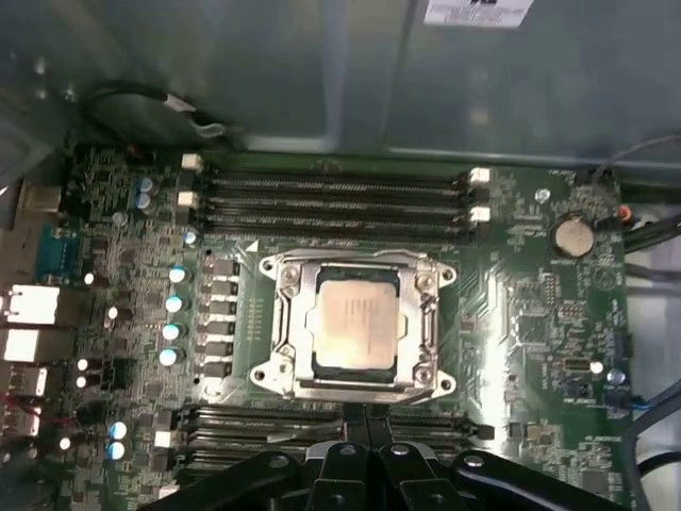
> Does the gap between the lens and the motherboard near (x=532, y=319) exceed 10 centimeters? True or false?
True.
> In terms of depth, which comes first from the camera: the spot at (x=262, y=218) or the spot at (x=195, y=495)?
The spot at (x=195, y=495).
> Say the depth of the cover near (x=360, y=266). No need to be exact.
22 centimeters.
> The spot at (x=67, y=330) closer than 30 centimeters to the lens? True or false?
True.
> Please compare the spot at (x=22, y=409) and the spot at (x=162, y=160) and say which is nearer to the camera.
The spot at (x=22, y=409).
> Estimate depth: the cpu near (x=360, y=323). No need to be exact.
21 centimeters.
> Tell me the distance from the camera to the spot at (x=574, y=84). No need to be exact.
16 centimeters.
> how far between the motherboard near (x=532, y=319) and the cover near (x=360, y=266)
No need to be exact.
9 centimeters.
